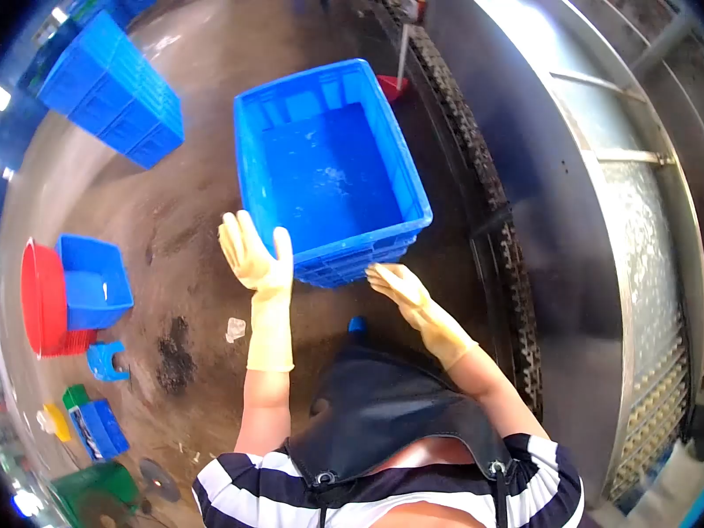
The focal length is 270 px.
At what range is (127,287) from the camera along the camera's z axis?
1569mm

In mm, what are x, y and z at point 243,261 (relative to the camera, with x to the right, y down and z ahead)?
(-186, -4, 445)

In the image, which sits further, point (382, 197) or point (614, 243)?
point (382, 197)

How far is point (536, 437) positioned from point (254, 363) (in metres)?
0.441

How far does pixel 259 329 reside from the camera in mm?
446

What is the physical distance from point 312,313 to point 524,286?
3.604ft

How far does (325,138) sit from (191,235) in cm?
122.5

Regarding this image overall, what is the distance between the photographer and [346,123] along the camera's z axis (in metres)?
0.745

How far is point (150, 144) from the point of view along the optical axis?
1.418m

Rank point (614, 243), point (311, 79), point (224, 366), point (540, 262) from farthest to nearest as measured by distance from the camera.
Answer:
point (224, 366) → point (540, 262) → point (311, 79) → point (614, 243)

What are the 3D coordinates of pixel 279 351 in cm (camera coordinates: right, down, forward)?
(-12.7, 15.0, 44.5)

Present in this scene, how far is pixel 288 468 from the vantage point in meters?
0.209

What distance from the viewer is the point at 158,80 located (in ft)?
4.530

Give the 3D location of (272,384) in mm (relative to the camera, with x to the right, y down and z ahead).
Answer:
(-138, 205, 421)

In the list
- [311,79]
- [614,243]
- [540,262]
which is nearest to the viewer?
[614,243]

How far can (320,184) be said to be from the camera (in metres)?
0.720

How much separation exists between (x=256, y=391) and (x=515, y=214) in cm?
90.5

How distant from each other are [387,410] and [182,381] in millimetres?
1749

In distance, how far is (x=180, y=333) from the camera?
1456 mm

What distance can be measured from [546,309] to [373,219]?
1.954 feet

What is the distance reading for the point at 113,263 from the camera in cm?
159.8

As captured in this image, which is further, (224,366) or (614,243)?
(224,366)
